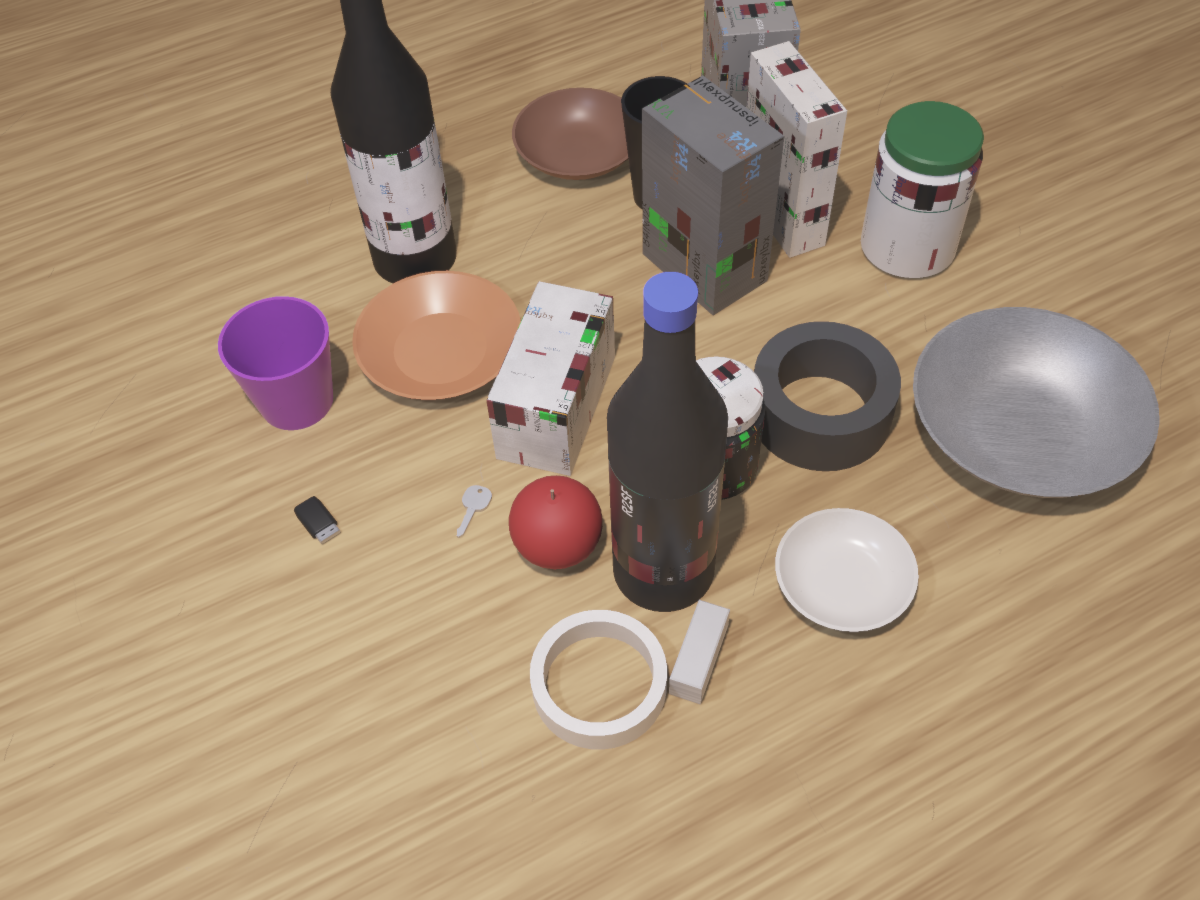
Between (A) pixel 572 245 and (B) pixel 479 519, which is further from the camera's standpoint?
(A) pixel 572 245

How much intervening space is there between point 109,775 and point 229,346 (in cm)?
33.2

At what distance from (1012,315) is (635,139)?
1.143 ft

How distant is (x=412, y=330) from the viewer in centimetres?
107.2

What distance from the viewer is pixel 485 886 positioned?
0.803 metres

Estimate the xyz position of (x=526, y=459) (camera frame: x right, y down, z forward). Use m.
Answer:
(-0.058, 0.007, 0.983)

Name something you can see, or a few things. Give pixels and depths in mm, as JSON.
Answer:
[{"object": "bowl", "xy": [1036, 402], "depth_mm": 1009}]

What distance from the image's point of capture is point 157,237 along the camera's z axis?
45.35 inches

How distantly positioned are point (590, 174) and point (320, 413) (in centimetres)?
33.5

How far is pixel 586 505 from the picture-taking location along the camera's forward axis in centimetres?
90.2

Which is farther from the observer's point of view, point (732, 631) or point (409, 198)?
point (409, 198)

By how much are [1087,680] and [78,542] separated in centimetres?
75.0

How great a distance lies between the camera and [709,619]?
2.883ft

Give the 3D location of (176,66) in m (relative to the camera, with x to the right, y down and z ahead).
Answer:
(-0.438, -0.396, 1.296)

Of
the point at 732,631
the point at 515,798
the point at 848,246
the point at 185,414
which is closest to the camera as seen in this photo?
the point at 515,798

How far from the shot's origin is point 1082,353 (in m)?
1.008

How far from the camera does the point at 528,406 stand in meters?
0.929

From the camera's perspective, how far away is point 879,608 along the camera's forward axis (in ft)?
2.962
